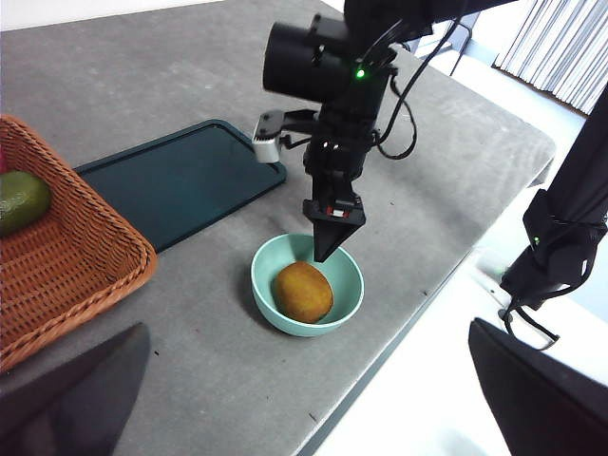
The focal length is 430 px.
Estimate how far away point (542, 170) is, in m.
0.863
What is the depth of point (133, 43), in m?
0.780
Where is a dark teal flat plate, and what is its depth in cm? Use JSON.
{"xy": [181, 175], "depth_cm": 57.8}
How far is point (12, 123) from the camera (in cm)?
48.0
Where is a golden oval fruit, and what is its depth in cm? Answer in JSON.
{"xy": [302, 292], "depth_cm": 44.4}
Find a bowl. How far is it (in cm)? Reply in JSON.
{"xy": [261, 286], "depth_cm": 46.7}
